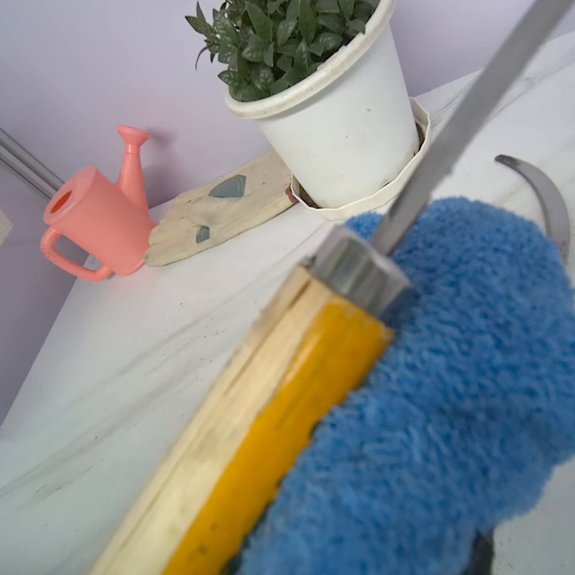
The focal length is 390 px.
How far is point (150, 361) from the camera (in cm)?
44.9
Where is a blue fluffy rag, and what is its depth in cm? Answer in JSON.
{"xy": [486, 397], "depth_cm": 5.8}
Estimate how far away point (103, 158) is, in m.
0.64
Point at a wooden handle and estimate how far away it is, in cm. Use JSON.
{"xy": [309, 351], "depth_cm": 5.6}
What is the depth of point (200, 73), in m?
0.50
